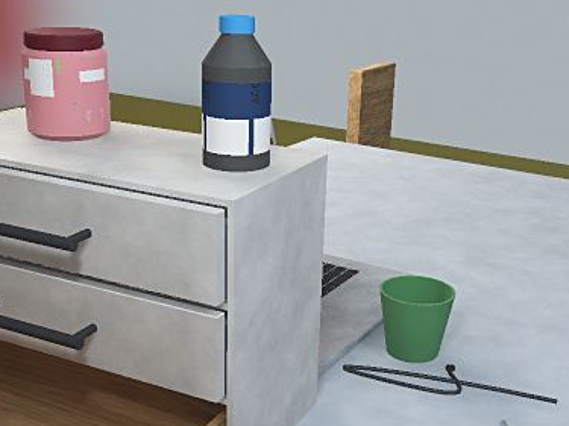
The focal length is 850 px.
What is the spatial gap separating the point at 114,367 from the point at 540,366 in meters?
0.511

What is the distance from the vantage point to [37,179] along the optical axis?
2.391ft

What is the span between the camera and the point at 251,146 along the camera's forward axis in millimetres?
735

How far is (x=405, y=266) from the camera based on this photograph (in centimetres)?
127.8

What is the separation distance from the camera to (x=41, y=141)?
0.822 m

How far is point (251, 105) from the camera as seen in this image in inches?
28.48

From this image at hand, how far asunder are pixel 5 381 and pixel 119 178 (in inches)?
11.98

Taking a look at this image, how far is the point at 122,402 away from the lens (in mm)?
810

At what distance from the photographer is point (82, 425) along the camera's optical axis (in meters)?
0.827

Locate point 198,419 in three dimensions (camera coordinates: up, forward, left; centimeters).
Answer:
(-18.9, 77.2, 7.9)

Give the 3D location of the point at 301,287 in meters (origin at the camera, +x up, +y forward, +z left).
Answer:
(-0.071, 0.804, -0.016)

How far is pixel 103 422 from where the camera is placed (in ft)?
2.720
